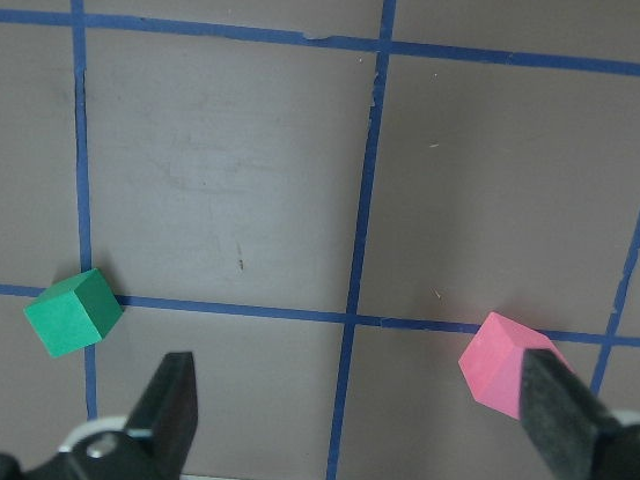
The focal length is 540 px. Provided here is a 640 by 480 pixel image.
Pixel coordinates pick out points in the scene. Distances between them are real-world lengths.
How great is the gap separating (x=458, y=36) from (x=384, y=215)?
0.154 meters

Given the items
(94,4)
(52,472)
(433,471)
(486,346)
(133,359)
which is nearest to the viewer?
(52,472)

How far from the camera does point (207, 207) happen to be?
0.463 meters

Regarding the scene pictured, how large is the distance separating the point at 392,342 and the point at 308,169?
0.591ft

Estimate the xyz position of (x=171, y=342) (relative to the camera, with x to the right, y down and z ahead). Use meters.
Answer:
(-0.138, 0.096, 0.505)

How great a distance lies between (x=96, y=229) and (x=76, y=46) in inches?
5.94

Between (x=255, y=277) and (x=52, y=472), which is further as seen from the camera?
(x=255, y=277)

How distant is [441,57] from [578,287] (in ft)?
0.779

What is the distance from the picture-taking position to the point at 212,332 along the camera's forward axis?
0.501 metres

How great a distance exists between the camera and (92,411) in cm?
53.0

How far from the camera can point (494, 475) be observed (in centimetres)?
55.1

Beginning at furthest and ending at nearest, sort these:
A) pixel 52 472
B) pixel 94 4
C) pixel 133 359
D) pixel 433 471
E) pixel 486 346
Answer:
pixel 433 471 > pixel 133 359 > pixel 486 346 > pixel 94 4 > pixel 52 472

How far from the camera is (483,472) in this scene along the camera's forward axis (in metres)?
0.550

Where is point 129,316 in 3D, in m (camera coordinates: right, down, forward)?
(-0.175, 0.070, 0.496)

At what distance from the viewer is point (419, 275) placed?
0.482m

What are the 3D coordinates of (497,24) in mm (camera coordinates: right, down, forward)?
(136, -166, 414)

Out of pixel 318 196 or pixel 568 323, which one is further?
pixel 568 323

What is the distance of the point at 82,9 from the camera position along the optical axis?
1.351 ft

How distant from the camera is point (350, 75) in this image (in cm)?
42.7

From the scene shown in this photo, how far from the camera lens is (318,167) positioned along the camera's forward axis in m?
0.451

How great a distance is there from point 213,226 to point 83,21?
0.622ft

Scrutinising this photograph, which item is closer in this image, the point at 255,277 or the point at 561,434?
the point at 561,434

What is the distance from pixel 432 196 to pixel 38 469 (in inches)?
15.48
